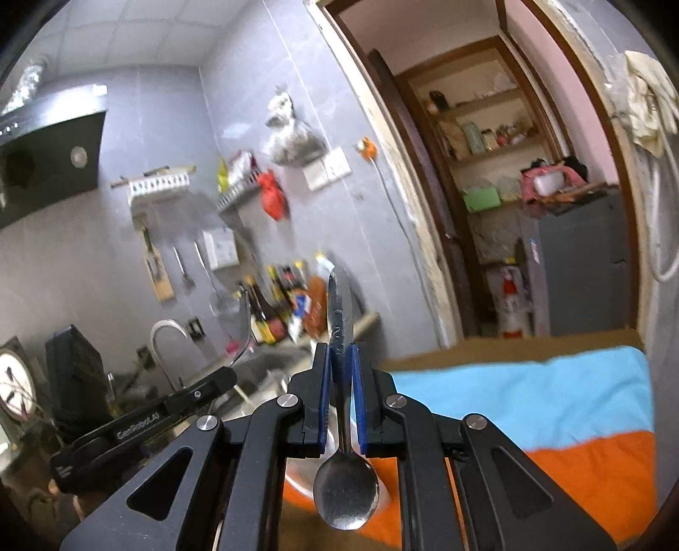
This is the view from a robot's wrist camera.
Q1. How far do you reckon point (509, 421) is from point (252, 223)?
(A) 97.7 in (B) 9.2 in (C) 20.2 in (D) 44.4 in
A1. D

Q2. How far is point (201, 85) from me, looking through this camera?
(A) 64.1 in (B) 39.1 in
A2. B

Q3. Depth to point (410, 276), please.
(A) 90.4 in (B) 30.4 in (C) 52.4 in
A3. B

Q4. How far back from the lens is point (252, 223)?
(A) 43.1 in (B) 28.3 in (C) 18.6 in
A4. A

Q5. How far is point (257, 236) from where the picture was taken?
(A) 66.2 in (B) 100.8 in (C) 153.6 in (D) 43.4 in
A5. D

